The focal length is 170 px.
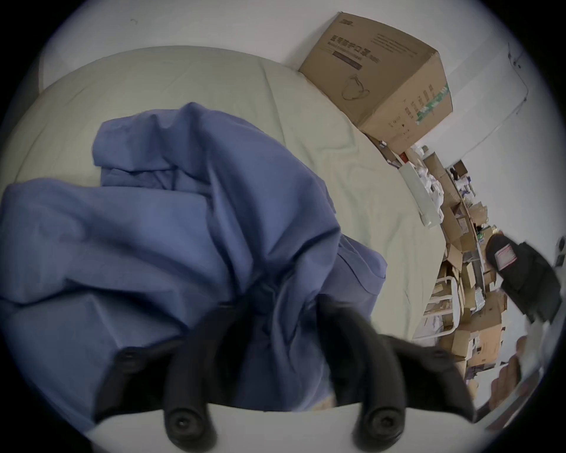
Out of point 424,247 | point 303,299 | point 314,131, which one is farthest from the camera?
point 424,247

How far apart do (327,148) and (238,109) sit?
0.18m

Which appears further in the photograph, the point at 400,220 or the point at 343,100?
the point at 343,100

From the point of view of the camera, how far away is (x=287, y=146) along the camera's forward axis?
227mm

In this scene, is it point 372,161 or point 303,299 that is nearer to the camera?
point 303,299

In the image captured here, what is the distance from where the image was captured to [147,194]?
0.308 feet

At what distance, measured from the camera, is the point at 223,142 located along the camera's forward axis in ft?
0.30

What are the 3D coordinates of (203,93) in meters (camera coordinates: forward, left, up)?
(0.208, 0.139, 0.234)

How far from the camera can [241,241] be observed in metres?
0.11

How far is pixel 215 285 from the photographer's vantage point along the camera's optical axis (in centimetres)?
10.9

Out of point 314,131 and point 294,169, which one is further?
point 314,131

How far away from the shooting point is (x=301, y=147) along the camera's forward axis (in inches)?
9.64

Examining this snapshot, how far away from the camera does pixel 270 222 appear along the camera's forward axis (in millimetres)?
103

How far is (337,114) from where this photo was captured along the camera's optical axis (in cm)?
47.7

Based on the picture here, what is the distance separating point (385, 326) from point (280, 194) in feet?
0.75

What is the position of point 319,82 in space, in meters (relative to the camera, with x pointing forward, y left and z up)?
(0.606, -0.180, 0.711)

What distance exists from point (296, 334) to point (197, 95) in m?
0.34

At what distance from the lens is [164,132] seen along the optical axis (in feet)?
0.34

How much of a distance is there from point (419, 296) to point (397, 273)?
4.65 inches

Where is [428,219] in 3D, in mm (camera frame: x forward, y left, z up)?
(474, -542, 28)

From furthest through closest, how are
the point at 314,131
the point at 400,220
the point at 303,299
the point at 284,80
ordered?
the point at 284,80 > the point at 400,220 > the point at 314,131 > the point at 303,299

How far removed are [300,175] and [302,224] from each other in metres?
0.03

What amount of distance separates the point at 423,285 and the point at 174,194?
0.48 meters
